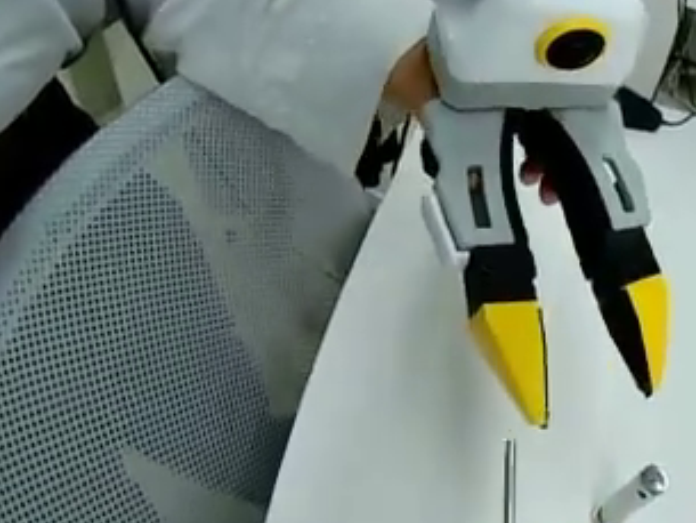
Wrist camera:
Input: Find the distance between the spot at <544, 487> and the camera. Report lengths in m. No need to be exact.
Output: 0.21 m
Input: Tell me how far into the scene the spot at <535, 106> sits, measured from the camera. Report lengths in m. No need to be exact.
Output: 0.18 m
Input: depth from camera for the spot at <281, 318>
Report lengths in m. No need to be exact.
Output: 0.31 m
